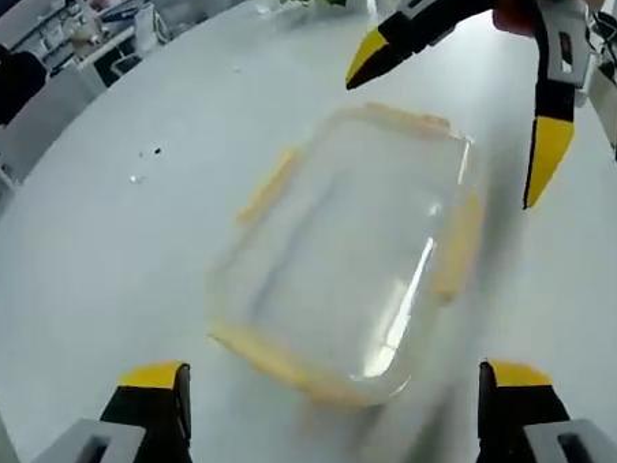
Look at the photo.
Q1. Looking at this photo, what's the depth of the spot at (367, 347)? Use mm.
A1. 170

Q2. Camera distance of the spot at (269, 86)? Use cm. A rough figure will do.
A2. 38

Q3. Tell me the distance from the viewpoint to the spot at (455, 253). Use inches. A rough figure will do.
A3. 8

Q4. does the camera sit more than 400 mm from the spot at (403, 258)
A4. No

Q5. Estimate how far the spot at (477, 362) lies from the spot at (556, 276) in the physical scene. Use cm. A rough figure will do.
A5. 10

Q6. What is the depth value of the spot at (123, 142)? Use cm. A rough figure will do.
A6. 40

